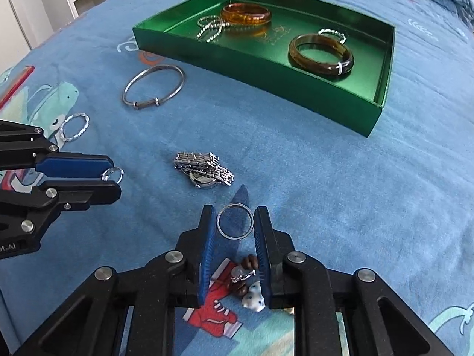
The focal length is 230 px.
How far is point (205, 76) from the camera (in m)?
0.226
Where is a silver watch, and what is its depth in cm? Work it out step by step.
Location: (204, 171)
Endpoints: (203, 153), (203, 187)
Apparent size = 187 - 153 = 34 px
Actual size ≈ 2.3 cm
Depth = focal length * actual size / apparent size = 230 * 2.3 / 34 = 15.6 cm
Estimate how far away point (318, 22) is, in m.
0.301
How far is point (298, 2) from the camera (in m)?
0.310
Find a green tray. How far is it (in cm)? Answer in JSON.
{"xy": [267, 72], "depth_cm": 18.9}
